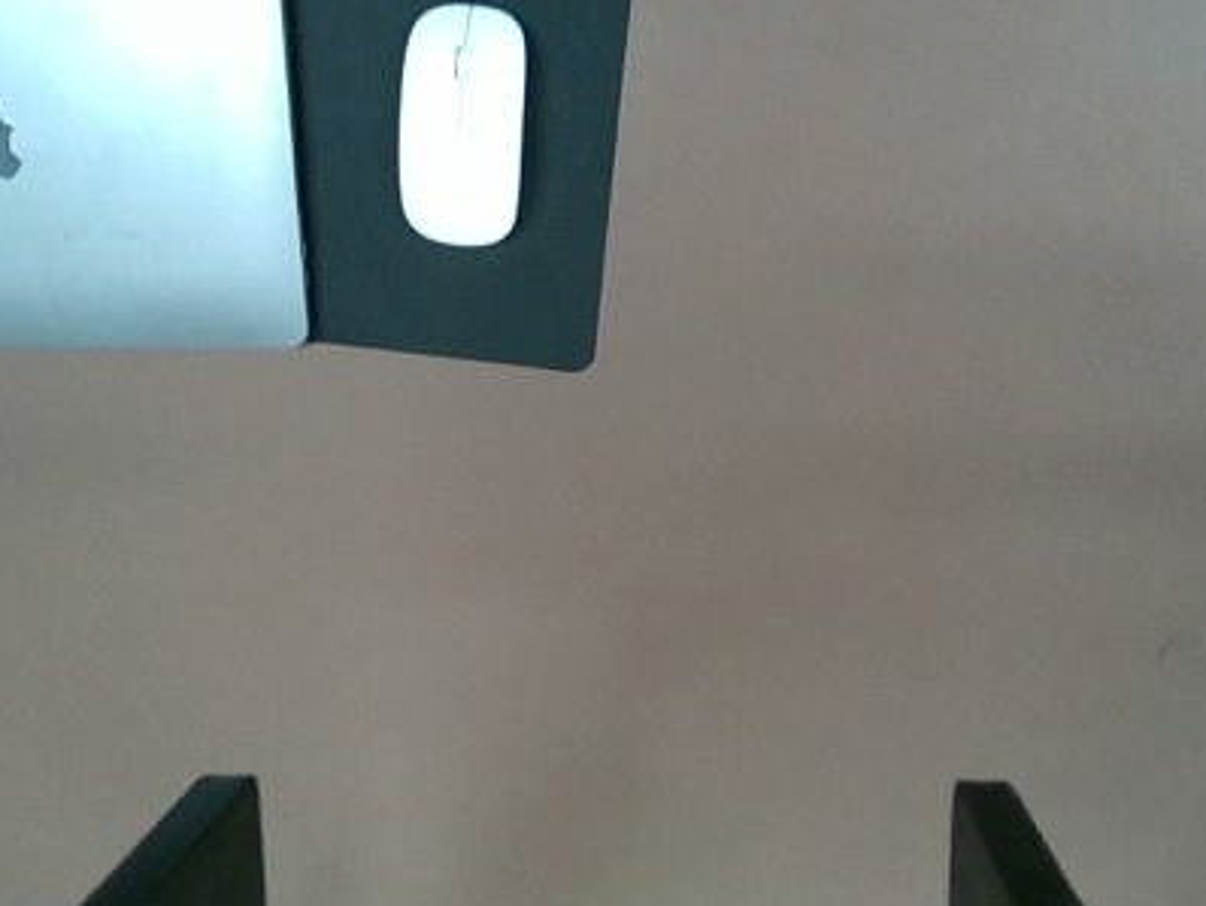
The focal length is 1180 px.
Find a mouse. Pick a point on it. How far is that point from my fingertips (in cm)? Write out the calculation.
Where the fingertips would meet: at (605, 841), depth ≈ 16.4 cm
Mouse: at (465, 74), depth ≈ 55.6 cm
Forward = object depth - fingertip depth = 55.6 - 16.4 = 39.2 cm
Right of the fingertips ≈ -9.1 cm
Down from the fingertips ≈ -21.6 cm
Distance = √(forward² + right² + down²) = √(39.2² + (-9.1)² + (-21.6)²) = 45.7 cm
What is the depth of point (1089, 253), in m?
0.582
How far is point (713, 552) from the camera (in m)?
0.625
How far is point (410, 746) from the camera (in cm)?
65.6
